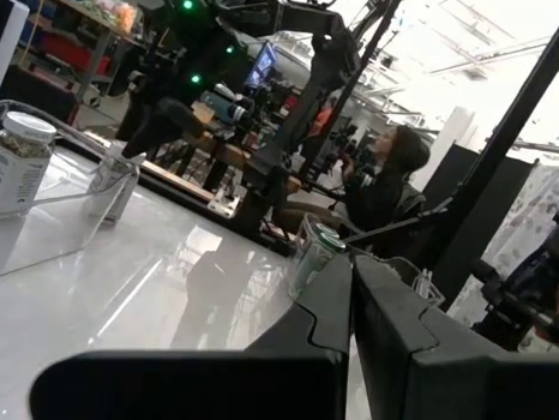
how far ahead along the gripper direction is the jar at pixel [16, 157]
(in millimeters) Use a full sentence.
Measured along the approach axis, the fingertips are short of the jar at pixel [16, 157] by 302 millimeters.
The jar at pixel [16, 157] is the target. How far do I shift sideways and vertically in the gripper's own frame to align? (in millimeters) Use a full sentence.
The in-plane displacement from the gripper axis to the jar at pixel [16, 157] amounts to 331 millimeters to the left and 34 millimeters down.
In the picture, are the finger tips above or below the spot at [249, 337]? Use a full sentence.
The finger tips appear above the spot at [249, 337] in the picture.
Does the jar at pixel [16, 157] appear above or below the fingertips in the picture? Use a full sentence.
In the picture, the jar at pixel [16, 157] is above the fingertips.
